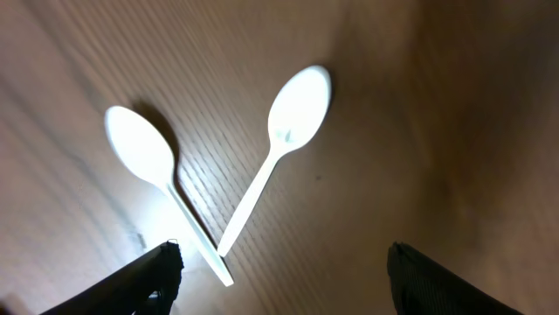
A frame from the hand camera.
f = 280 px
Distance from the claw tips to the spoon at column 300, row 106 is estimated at 13.0 cm.
